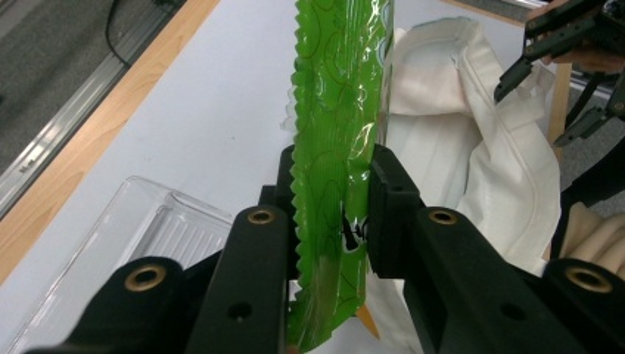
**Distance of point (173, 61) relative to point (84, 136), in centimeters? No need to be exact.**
Approximately 15 cm.

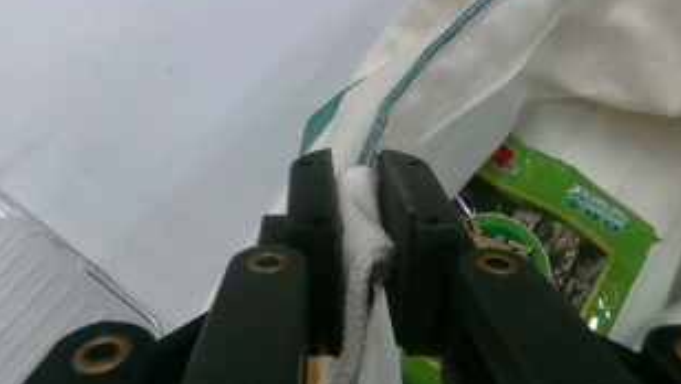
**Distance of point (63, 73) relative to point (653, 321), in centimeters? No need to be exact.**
Approximately 32 cm.

